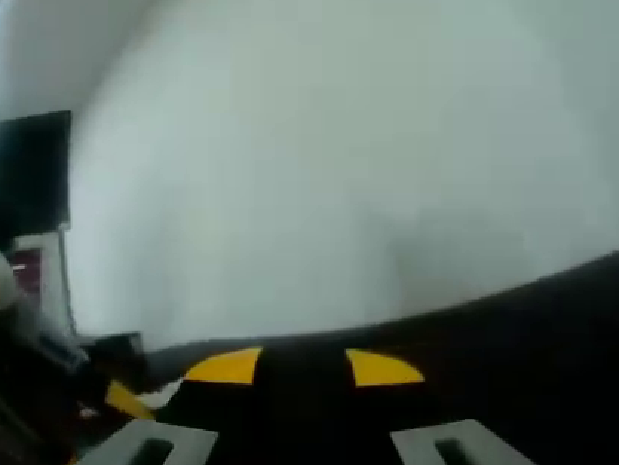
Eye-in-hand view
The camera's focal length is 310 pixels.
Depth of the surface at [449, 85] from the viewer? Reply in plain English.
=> About 0.559 m.
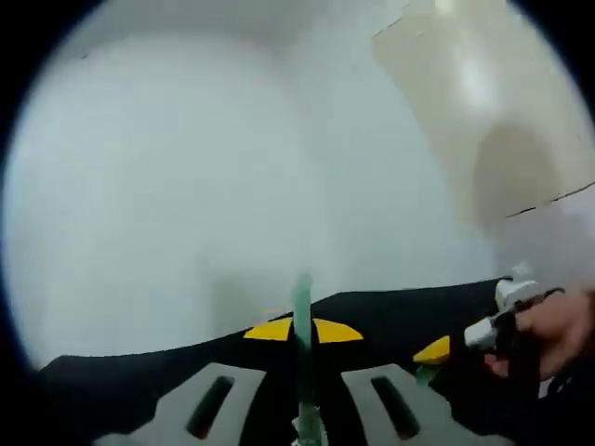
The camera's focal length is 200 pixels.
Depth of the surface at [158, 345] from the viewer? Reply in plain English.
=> About 0.399 m.
